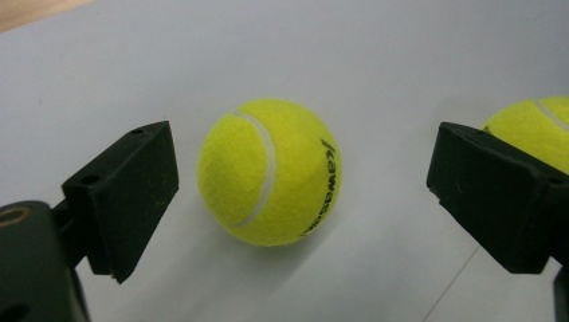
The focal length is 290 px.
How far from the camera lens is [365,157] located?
18.3 centimetres

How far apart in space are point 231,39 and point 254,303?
0.580 feet

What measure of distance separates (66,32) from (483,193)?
257mm

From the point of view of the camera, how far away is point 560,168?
131 mm

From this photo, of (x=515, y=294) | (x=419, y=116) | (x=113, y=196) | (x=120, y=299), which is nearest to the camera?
(x=113, y=196)

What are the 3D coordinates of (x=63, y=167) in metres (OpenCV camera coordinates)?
(-0.121, 0.004, 0.158)

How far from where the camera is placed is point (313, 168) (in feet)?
0.357

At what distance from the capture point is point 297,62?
211 mm

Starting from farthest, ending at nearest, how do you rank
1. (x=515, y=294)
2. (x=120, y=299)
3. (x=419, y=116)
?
(x=419, y=116) > (x=515, y=294) > (x=120, y=299)

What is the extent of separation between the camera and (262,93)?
19.6cm

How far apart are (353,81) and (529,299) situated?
16.5 centimetres

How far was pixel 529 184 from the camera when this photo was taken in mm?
63

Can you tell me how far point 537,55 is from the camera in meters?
0.249

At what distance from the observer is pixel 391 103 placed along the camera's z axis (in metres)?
0.204

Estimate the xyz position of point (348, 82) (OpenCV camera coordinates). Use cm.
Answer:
(4.7, -5.6, 20.8)

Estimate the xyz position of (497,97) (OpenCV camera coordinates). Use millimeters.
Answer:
(164, -49, 221)

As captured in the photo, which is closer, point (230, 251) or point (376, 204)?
point (230, 251)

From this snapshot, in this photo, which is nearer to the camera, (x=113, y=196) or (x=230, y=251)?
(x=113, y=196)

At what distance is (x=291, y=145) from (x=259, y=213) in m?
0.028

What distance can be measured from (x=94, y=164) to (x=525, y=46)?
13.04 inches

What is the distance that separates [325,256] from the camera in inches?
6.03

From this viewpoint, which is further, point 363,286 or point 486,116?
point 486,116

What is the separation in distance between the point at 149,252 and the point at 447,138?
0.460 ft
